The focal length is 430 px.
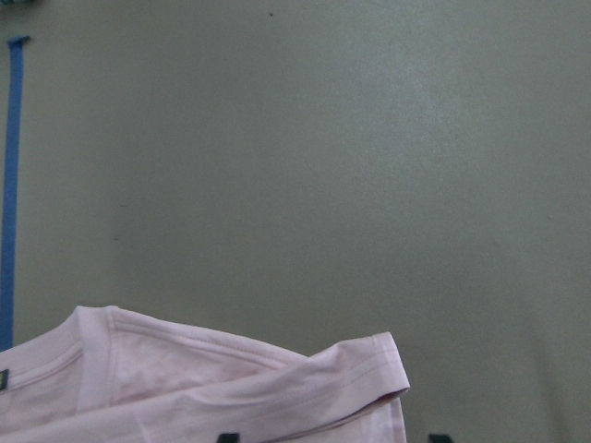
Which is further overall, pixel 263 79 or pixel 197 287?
pixel 263 79

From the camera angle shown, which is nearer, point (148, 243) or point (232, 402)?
point (232, 402)

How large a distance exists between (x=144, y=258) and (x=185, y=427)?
104 mm

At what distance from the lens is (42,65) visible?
0.318m

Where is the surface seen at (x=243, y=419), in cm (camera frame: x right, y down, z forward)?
(-3.0, 11.2, 23.9)

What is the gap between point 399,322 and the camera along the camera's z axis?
23.9cm

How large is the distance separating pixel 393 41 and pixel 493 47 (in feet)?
0.199

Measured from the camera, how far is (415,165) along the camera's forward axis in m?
0.256

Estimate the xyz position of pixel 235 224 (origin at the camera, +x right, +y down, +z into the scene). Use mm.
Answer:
(-38, 3, 266)

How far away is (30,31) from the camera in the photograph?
326 millimetres

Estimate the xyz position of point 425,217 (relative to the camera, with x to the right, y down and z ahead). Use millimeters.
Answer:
(75, -2, 248)

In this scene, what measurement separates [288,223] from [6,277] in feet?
0.643

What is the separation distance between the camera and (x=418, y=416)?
8.96 inches

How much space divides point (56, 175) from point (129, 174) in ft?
0.182

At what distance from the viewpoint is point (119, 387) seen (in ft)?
0.841

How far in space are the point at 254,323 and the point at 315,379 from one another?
47 millimetres

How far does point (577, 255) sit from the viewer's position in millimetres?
231

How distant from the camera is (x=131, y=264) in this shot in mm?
273

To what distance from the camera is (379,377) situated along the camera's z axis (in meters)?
0.227

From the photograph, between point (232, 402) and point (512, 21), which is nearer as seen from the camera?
point (232, 402)

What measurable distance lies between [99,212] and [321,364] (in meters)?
0.175
